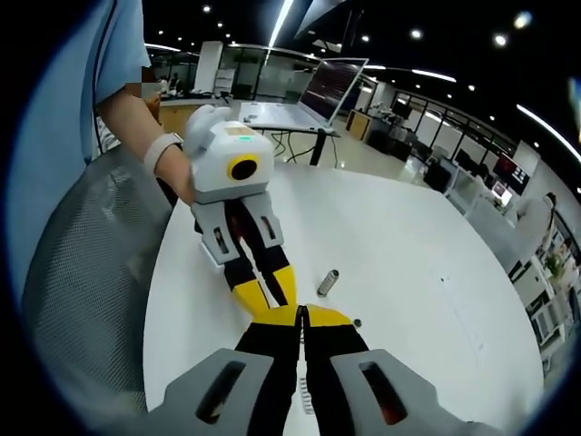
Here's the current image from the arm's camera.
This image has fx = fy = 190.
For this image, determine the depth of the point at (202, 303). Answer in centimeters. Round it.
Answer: 22 centimeters
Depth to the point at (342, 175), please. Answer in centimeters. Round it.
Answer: 63 centimeters
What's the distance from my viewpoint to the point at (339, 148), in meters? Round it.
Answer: 3.48 meters
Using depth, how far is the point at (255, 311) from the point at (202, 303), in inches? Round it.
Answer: 4 inches
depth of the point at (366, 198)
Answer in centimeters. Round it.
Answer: 55 centimeters
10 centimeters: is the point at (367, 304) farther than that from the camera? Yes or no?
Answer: yes
